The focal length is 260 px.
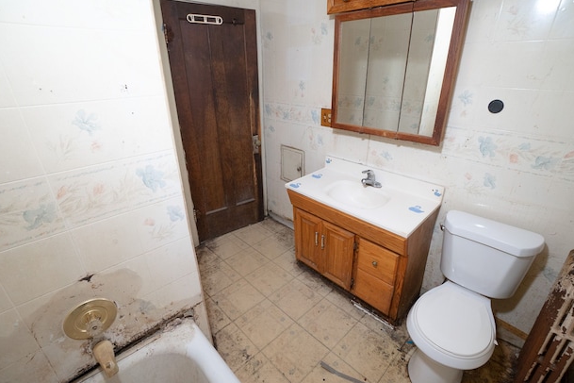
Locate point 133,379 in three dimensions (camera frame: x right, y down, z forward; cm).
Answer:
(-65, 79, 112)

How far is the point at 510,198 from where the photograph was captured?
135 centimetres

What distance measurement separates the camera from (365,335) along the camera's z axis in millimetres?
1657

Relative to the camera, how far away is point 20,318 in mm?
872

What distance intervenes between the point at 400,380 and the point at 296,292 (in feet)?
2.73

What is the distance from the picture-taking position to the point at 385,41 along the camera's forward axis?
1.58 m

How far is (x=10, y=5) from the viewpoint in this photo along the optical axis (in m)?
0.69

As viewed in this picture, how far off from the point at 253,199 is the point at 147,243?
1.72 meters

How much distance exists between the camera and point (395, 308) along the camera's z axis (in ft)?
5.23

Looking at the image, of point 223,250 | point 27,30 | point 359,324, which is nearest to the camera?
point 27,30

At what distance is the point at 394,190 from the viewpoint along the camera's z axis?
5.84 feet

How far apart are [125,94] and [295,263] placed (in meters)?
1.79

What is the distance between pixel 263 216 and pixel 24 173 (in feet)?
7.39

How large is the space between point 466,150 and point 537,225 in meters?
0.50

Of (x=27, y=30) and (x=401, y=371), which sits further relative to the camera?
(x=401, y=371)

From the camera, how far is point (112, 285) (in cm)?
104

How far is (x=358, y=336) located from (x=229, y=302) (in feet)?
3.03

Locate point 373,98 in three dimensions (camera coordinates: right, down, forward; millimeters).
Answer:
(576, -615, 1729)

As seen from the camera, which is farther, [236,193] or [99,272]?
[236,193]

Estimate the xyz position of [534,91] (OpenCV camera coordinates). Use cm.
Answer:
(112, -45, 117)

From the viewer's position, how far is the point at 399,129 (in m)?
1.62

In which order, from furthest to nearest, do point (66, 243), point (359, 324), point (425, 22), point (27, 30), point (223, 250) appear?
point (223, 250), point (359, 324), point (425, 22), point (66, 243), point (27, 30)
